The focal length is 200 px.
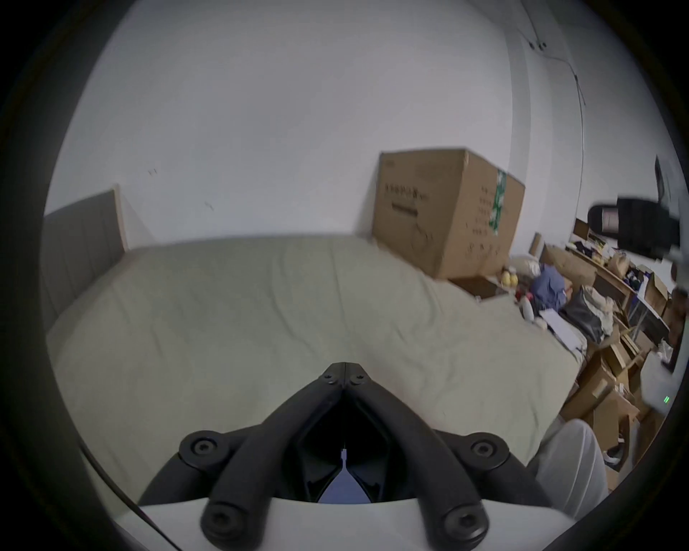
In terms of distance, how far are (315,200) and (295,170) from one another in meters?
0.196

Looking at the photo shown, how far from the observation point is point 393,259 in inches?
34.15

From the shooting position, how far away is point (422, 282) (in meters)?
0.694

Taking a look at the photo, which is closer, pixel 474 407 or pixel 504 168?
pixel 474 407

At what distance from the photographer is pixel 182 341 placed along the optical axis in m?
0.328

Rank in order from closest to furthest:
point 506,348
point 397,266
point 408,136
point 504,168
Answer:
point 506,348 → point 397,266 → point 408,136 → point 504,168

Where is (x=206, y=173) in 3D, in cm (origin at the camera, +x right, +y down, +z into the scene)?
(-68.1, -50.5, 76.4)

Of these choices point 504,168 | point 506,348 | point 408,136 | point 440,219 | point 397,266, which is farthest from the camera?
point 504,168

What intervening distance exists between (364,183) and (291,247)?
0.577 metres

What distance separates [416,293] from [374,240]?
534 millimetres

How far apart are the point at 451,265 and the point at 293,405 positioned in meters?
0.794

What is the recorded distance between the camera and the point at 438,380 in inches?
13.13

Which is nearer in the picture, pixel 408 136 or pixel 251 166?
pixel 251 166

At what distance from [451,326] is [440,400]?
237mm

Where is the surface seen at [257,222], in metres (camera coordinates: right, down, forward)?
(-0.458, -0.280, 0.977)

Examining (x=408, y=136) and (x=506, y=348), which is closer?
(x=506, y=348)

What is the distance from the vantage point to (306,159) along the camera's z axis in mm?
918

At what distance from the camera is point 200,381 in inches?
10.49

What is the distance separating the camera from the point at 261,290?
542 millimetres

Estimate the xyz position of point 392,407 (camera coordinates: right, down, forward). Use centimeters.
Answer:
(1.8, 5.1, 6.6)

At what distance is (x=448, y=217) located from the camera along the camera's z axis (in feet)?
2.120

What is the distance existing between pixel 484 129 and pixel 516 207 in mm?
1001

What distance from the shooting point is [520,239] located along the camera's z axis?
1.632 m
